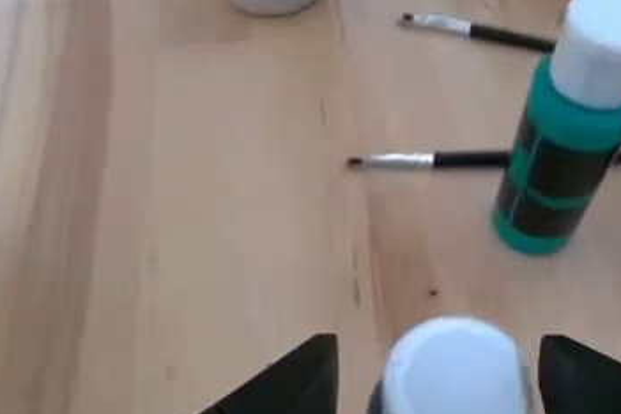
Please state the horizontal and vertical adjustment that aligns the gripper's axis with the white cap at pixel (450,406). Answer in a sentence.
Along its own axes, the gripper should go toward the white cap at pixel (450,406) by 0.1 cm right and 0.6 cm down.

